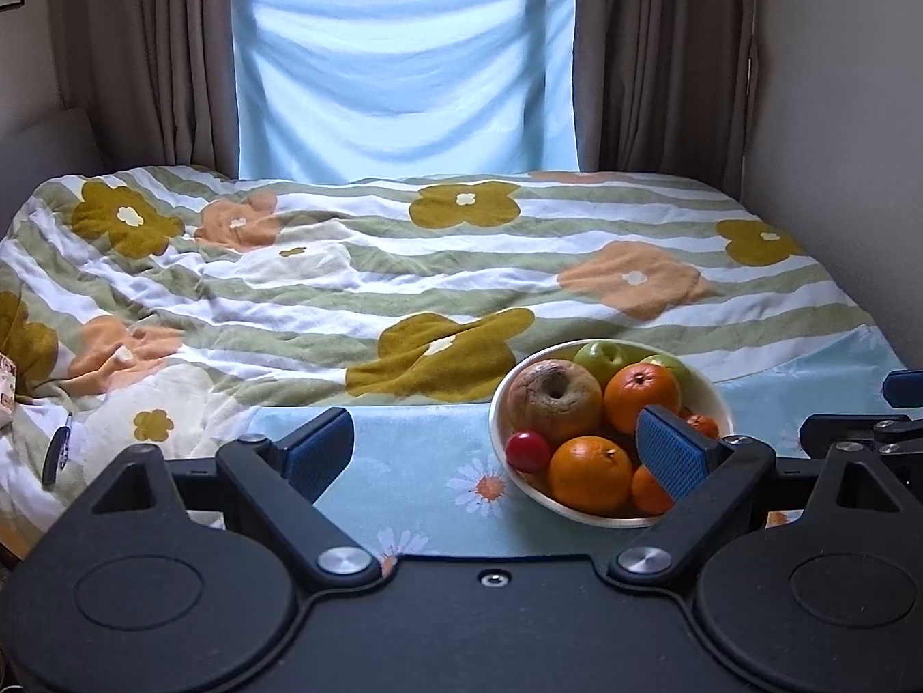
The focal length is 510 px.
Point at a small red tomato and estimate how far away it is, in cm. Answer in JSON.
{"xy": [527, 449], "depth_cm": 34.1}
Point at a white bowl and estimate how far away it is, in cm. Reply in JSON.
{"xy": [701, 397], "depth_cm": 40.8}
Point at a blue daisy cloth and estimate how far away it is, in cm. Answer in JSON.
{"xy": [425, 486], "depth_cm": 37.0}
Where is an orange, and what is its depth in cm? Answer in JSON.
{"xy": [588, 470], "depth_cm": 31.7}
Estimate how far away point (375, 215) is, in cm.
115.1
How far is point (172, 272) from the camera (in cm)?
94.5
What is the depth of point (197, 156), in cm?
139.9
